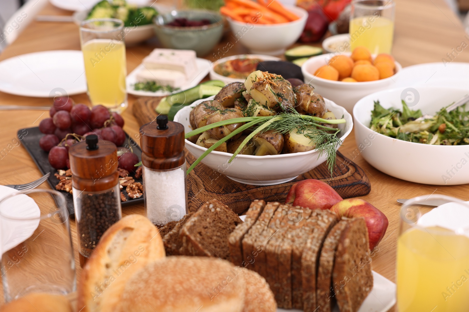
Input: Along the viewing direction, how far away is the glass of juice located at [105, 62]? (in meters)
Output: Close to 1.114 meters.
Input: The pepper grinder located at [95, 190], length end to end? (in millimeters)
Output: Approximately 142 millimeters.
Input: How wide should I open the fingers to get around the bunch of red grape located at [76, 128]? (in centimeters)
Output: I'd put it at 12.7 centimeters.
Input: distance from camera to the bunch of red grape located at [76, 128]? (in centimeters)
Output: Its depth is about 101.7 centimeters.
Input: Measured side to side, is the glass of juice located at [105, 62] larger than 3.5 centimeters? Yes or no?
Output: yes
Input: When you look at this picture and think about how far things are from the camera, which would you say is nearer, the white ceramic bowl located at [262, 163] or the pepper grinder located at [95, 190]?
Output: The pepper grinder, I think.
